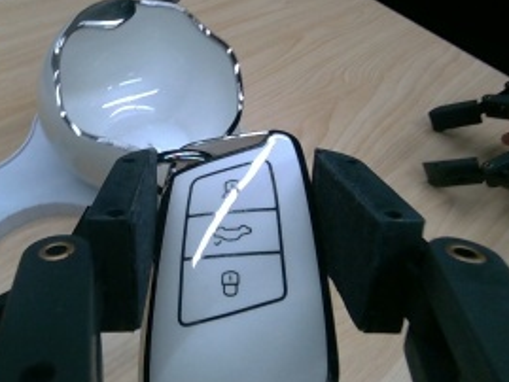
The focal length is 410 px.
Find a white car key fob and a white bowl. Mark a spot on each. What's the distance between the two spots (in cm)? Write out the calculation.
White car key fob: at (241, 322), depth ~ 7.6 cm
White bowl: at (140, 86), depth ~ 32.4 cm
Offset across the image ~ 10.2 cm
Depth offset = 32.4 - 7.6 = 24.8 cm
Total distance = sqrt(offset across the image**2 + depth offset**2) = sqrt(10.2**2 + 24.8**2) = 26.8 cm
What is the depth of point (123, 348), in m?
0.24
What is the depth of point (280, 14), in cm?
49.8
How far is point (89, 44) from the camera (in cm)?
28.6
